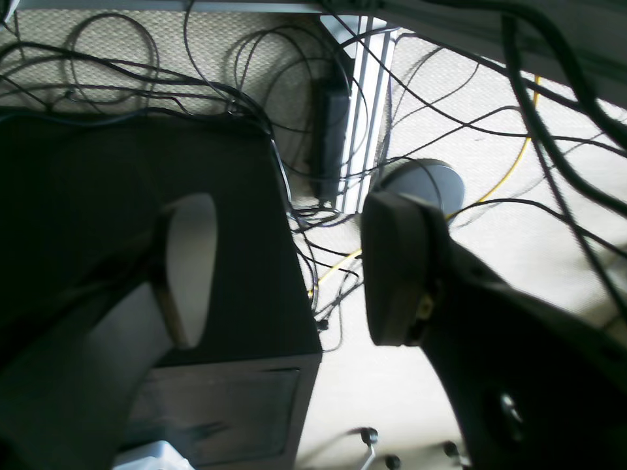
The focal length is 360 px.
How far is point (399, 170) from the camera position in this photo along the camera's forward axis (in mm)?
753

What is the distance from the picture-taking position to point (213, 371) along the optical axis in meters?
0.235

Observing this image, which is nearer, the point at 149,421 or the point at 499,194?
the point at 149,421

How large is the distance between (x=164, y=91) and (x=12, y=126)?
0.219 m

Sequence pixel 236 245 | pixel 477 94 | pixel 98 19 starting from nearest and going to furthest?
1. pixel 236 245
2. pixel 98 19
3. pixel 477 94

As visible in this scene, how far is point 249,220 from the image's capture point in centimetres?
36.4

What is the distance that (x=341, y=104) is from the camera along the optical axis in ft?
1.930

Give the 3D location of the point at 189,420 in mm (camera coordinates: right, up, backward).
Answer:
(-95, -142, -265)

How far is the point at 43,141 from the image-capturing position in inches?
17.64

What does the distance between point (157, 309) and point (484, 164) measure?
2.717ft

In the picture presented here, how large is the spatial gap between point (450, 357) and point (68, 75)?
66.4 centimetres

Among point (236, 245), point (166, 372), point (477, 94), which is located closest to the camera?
point (166, 372)

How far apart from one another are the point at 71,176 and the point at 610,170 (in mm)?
1076

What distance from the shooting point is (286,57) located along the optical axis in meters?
0.583

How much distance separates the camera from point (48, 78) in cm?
52.4

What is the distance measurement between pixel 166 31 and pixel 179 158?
22.5 cm

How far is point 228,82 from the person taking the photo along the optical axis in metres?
0.591

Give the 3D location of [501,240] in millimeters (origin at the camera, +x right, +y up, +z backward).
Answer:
(481, -15, -929)

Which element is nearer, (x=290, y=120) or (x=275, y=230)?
(x=275, y=230)

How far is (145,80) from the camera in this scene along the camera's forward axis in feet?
1.834

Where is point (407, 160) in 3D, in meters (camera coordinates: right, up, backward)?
(0.194, 0.153, -0.747)

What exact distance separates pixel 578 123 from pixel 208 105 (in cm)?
76.3

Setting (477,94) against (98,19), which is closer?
(98,19)
